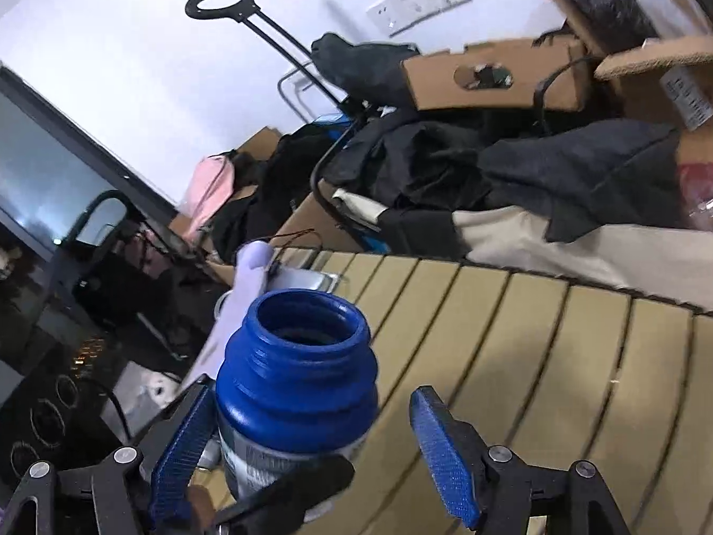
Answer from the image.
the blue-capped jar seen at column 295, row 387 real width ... 0.055m.
